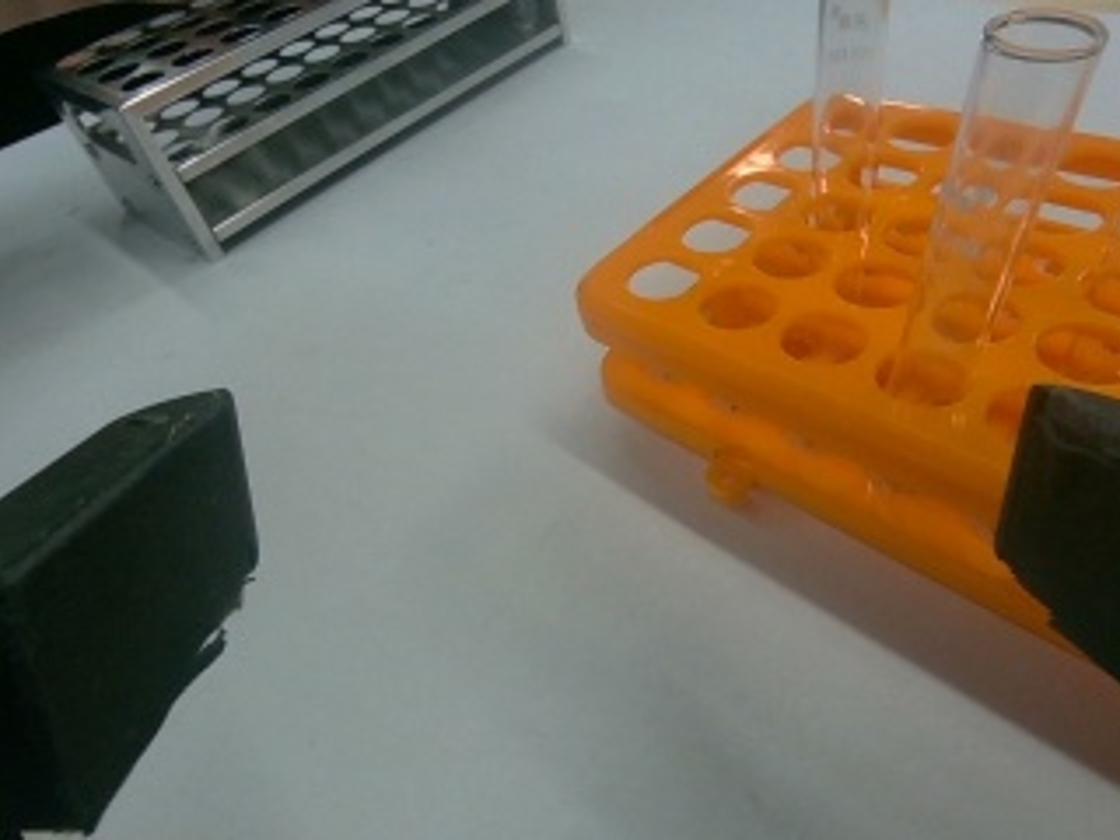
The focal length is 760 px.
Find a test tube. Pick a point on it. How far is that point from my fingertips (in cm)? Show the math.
Where the fingertips would meet: pixel (629, 464), depth ≈ 11.2 cm
Test tube: pixel (1041, 43), depth ≈ 10.2 cm
Forward = object depth − fingertip depth = 10.2 − 11.2 = -1.0 cm
Right of the fingertips ≈ 5.5 cm
Down from the fingertips ≈ -5.7 cm
Distance = √(forward² + right² + down²) = √((-1.0)² + 5.5² + (-5.7)²) = 8.0 cm
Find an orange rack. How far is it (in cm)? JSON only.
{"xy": [743, 309], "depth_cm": 18.4}
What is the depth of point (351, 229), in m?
0.339
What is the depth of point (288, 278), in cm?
32.1
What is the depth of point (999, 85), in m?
0.105
